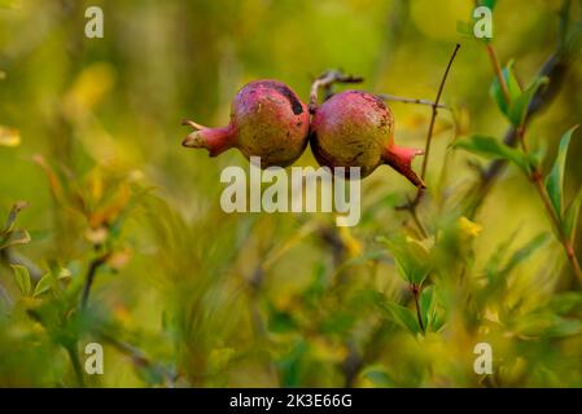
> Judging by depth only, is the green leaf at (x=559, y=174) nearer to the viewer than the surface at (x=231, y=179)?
Yes.
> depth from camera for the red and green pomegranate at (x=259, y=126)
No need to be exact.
Around 24 in.
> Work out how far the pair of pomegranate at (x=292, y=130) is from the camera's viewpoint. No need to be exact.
Around 24 in.
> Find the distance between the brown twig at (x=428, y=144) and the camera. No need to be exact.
Around 26 in.
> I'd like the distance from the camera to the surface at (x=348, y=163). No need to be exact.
Around 24 in.
